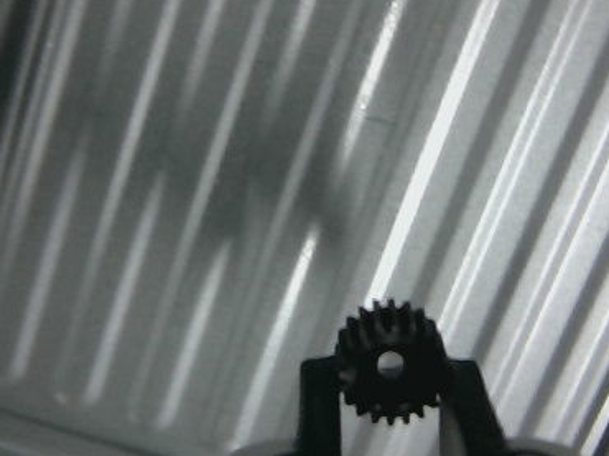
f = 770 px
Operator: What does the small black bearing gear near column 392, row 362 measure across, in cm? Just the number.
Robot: 2.1
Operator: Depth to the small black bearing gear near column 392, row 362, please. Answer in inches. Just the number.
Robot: 5.9
